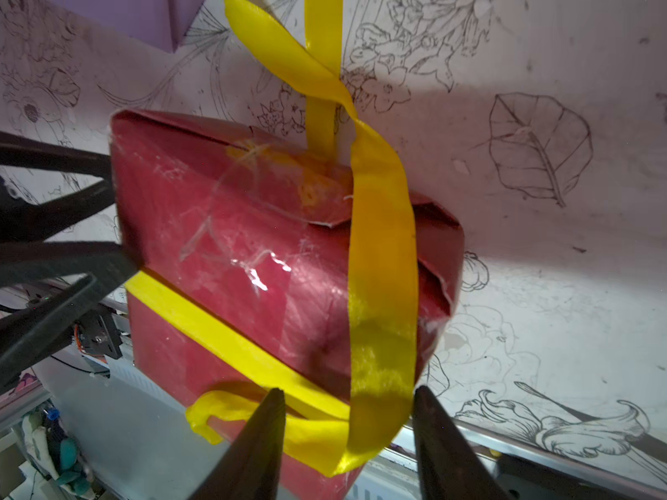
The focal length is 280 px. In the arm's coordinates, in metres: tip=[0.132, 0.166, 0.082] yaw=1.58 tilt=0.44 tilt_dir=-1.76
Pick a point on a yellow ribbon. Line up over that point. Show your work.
Yellow ribbon: at (334, 438)
Where the gripper would land: (349, 405)
Gap right in the picture: about -0.005 m
Gap up in the picture: about -0.016 m
Picture right, in the arm's axes = (cos(yaw), sin(yaw)) = (cos(1.58), sin(1.58)) = (-0.009, 1.000)
Picture up, in the arm's axes = (-sin(yaw), cos(yaw)) = (-1.000, -0.009)
Move = gap right * picture right + gap up * picture up = -0.005 * (-0.009, 1.000) + (-0.016) * (-1.000, -0.009) = (0.016, -0.005) m
New position = tip + move = (0.132, 0.166) + (0.016, -0.005) = (0.148, 0.161) m
Length of the move = sqrt(0.016^2 + (-0.005)^2) = 0.017 m
Lined up before the move (within 0.02 m)? 0.017 < 0.02, so yes
